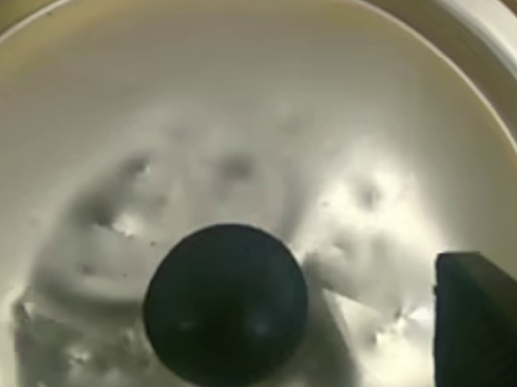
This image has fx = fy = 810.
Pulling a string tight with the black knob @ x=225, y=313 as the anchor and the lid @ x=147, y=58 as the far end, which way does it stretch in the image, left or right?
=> left
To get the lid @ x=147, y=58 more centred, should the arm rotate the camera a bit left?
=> yes
